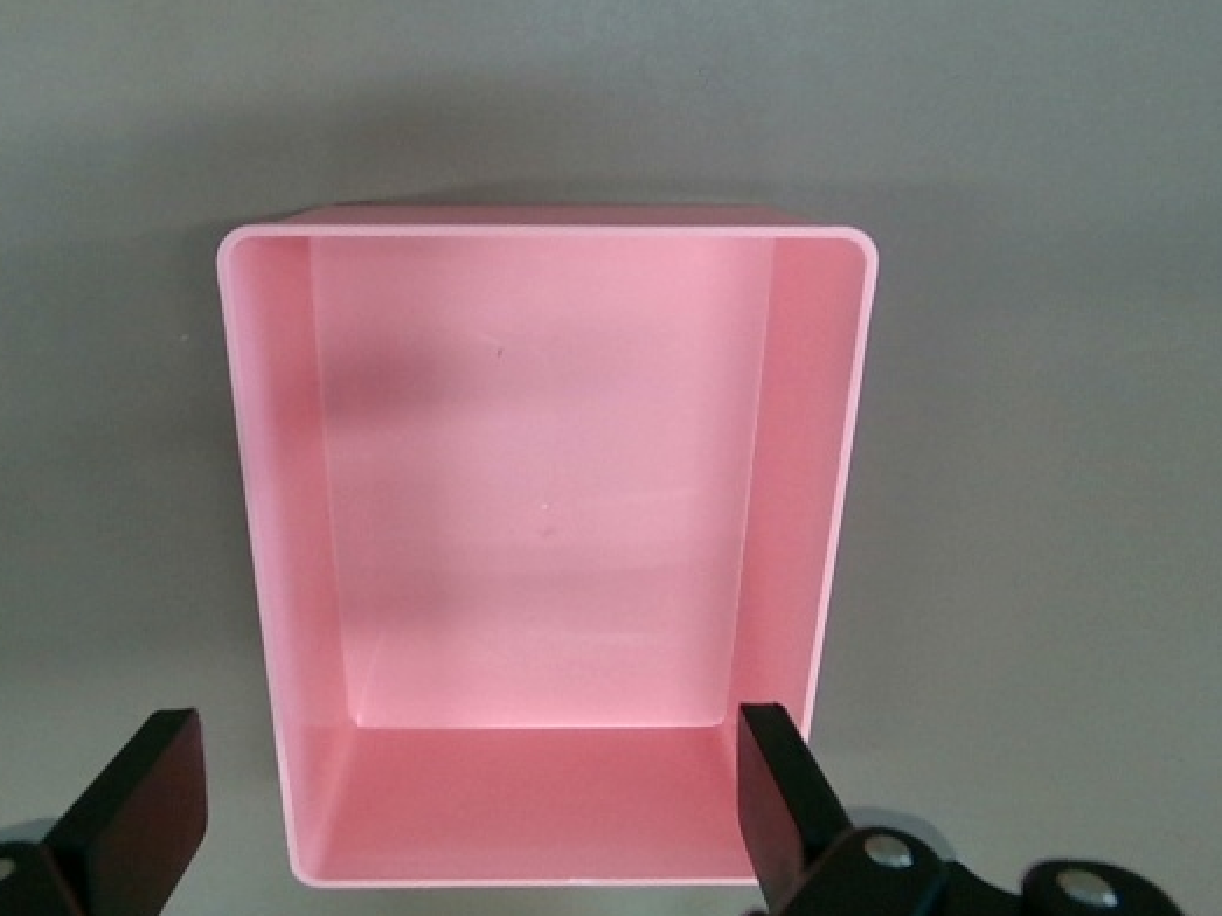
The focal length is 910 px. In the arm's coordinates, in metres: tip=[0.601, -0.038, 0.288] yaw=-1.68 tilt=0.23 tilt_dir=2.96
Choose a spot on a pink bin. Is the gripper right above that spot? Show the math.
Pink bin: at (550, 433)
Spot straight below the gripper: (511, 312)
Gap right in the picture ≈ 0.018 m
Gap up in the picture ≈ -0.063 m
Picture right, in the arm's axes = (cos(yaw), sin(yaw)) = (cos(-1.68), sin(-1.68)) = (-0.109, -0.994)
Picture up, in the arm's axes = (-sin(yaw), cos(yaw)) = (0.994, -0.109)
Move = gap right · picture right + gap up · picture up = 0.018 · (-0.109, -0.994) + (-0.063) · (0.994, -0.109) = (-0.065, -0.011) m
Goal = tip + move = (0.601, -0.038) + (-0.065, -0.011) = (0.536, -0.049) m
Distance to move = √((-0.065)² + (-0.011)²) = 0.066 m
Lined up (within 0.02 m)? 0.066 ≥ 0.02, so no
